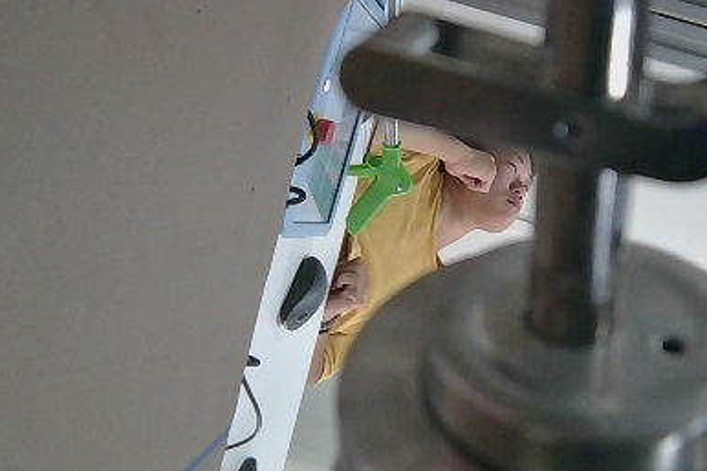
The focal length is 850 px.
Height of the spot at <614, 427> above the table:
210mm
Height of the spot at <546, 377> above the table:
198mm
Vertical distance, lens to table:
189mm
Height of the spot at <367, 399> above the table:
170mm
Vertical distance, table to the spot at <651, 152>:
204mm
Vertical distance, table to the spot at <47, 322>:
0mm
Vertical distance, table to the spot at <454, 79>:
168mm
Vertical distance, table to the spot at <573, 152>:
192mm
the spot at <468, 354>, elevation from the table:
185mm
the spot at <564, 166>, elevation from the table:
191mm
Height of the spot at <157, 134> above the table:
0mm
